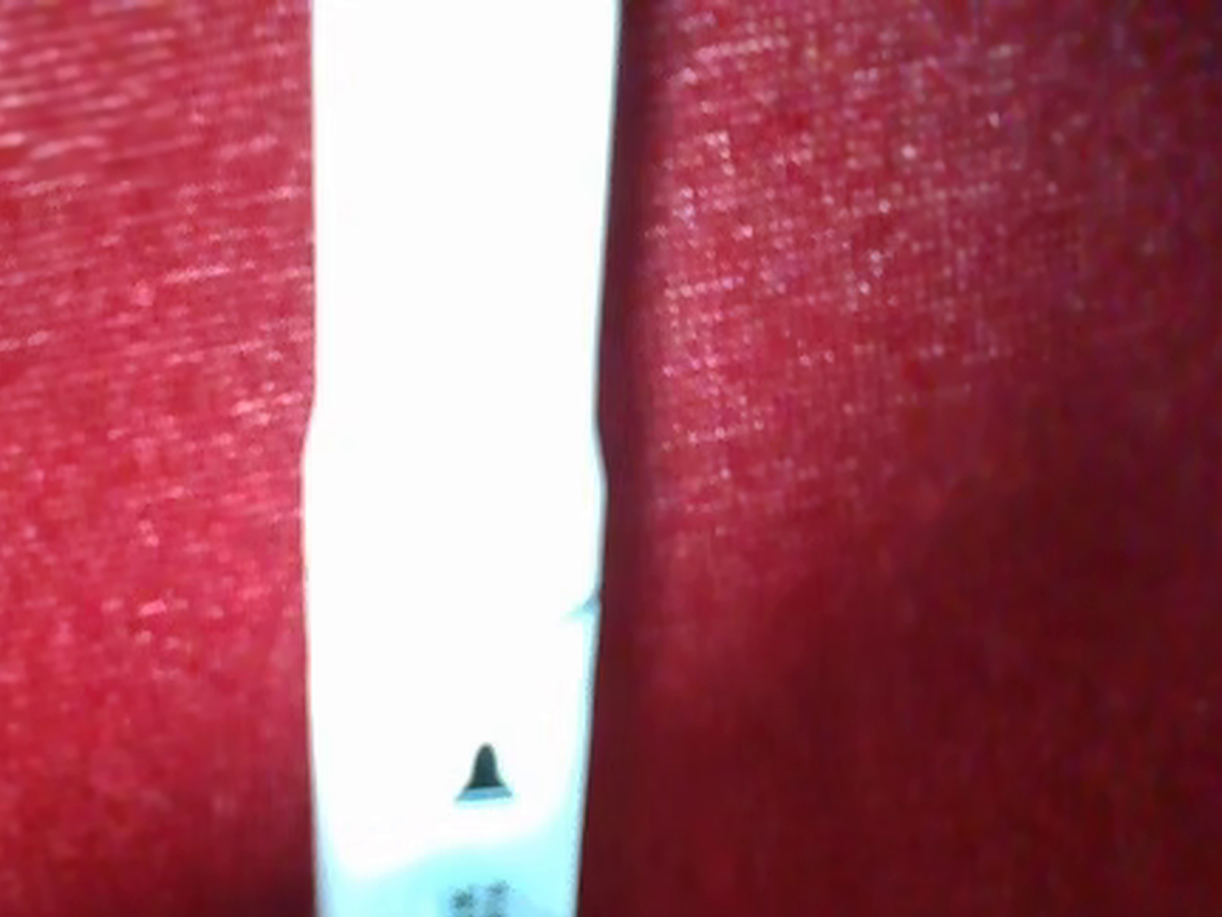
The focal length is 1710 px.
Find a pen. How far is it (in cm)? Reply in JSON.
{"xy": [462, 567], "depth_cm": 9.2}
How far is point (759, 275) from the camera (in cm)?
10.0
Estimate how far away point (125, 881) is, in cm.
11.7
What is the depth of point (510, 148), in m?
0.084
